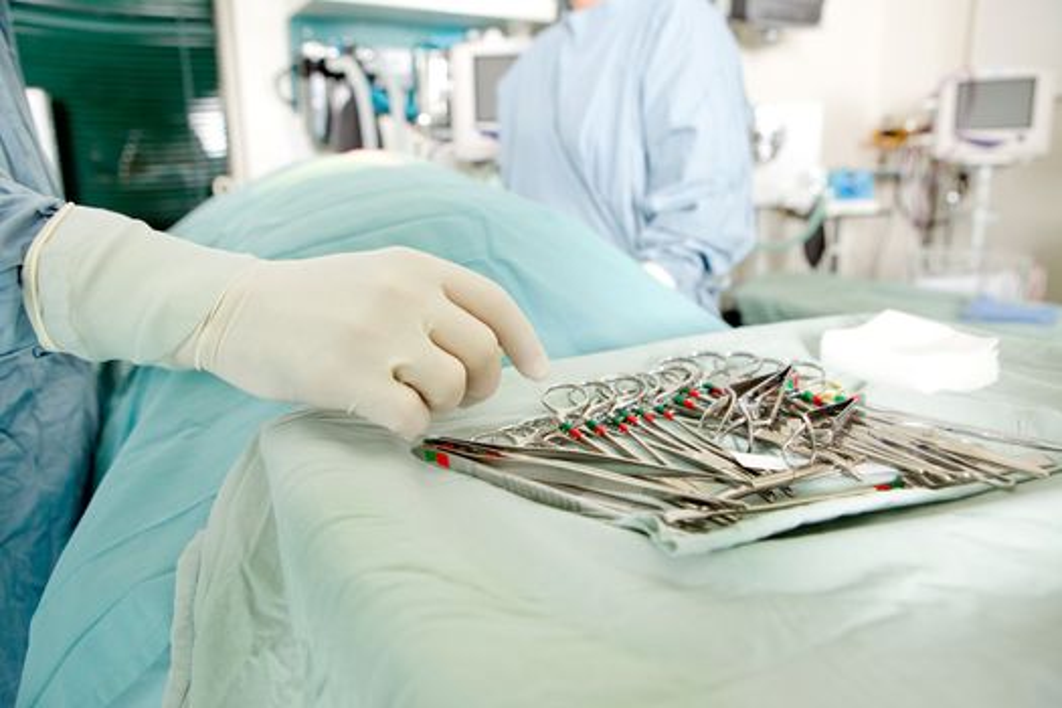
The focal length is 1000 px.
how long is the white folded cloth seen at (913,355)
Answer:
Approximately 10.4 cm
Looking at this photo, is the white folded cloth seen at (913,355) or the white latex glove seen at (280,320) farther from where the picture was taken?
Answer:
The white folded cloth
